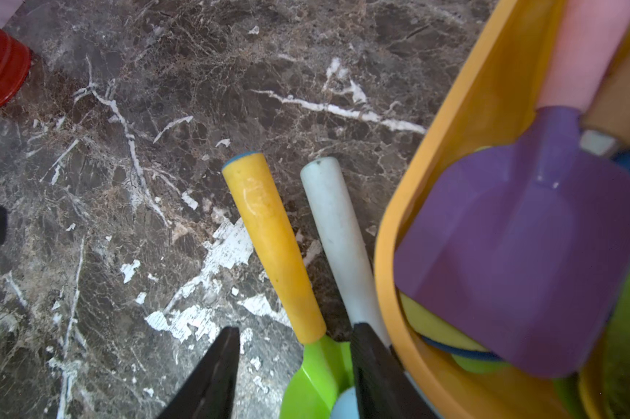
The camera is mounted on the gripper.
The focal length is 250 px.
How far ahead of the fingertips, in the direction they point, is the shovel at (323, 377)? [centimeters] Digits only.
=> 1.5
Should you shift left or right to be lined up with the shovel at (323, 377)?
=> right
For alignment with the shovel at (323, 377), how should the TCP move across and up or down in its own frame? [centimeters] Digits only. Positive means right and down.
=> 1.7, 4.9
